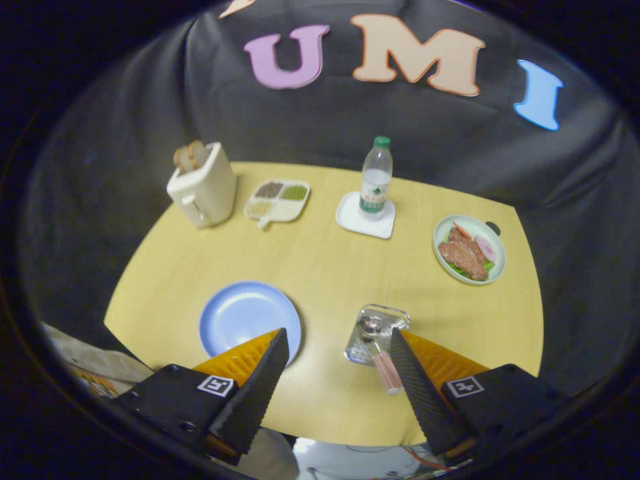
Give the depth of the spot at pixel x=207, y=342 relative to the camera. Reply in plain English.
The depth is 13.4 inches.
Where in the image can you see a divided dish?
x=278, y=199
Where in the image can you see the white square coaster?
x=363, y=225
depth of the yellow table at pixel x=317, y=267
Reply in plain English.
Estimated at 17.6 inches.
which one is more distant the spot at pixel x=177, y=235 or the spot at pixel x=374, y=154
Reply in plain English.
I'd go with the spot at pixel x=177, y=235.
If I drew a straight line from the blue plate at pixel x=243, y=320 to the spot at pixel x=495, y=163, how long would it be? Reply in plain English.
The distance is about 30.8 inches.
